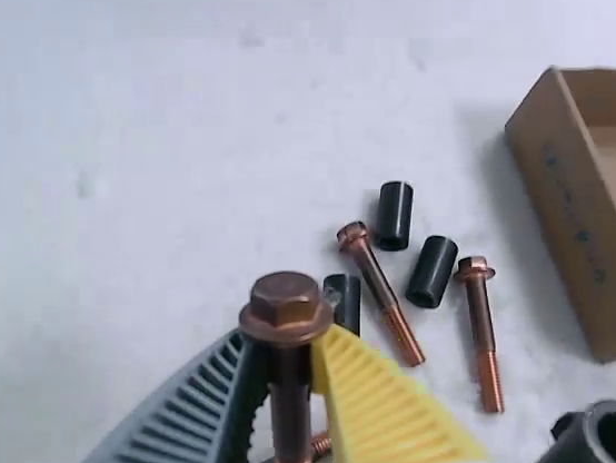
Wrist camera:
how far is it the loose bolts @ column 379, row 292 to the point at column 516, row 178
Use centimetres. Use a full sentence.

The real-world distance between the loose bolts @ column 379, row 292 and the point at column 516, row 178 is approximately 11.1 cm.

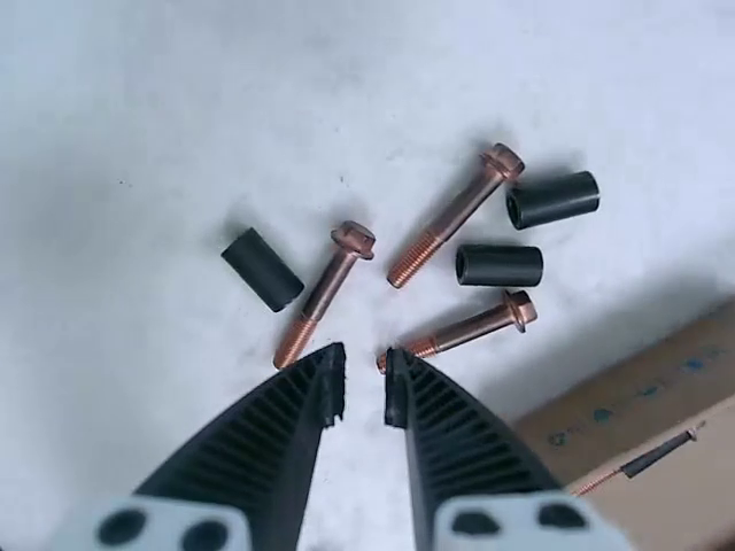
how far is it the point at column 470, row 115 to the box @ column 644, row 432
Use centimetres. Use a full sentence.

The real-world distance between the point at column 470, row 115 and the box @ column 644, row 432 is approximately 14.2 cm.

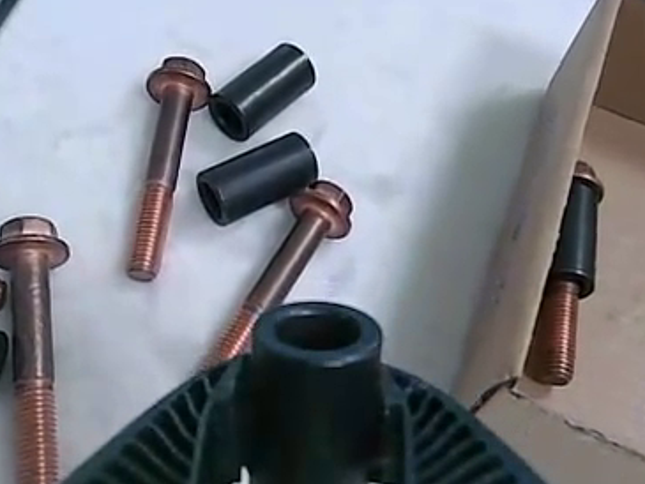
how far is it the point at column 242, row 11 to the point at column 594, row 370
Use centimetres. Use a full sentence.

The real-world distance between the point at column 242, row 11 and the point at column 594, row 370 is approximately 18.0 cm.

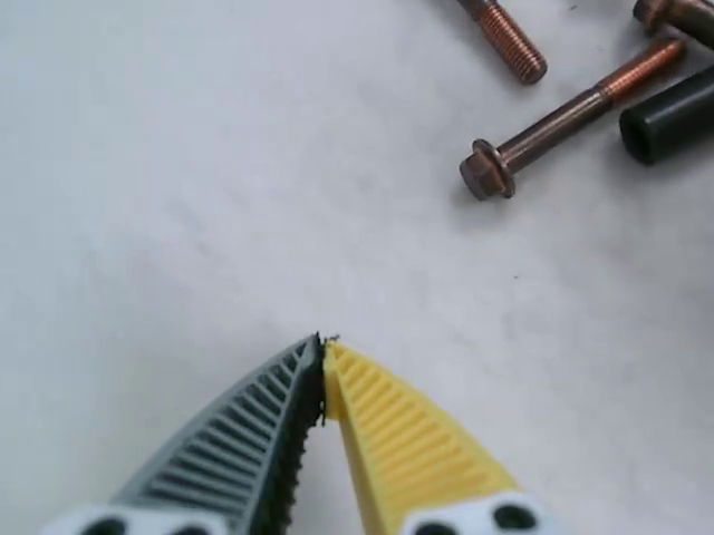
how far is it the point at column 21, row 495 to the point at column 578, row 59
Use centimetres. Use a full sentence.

The real-world distance between the point at column 21, row 495 and the point at column 578, row 59 is approximately 26.0 cm.

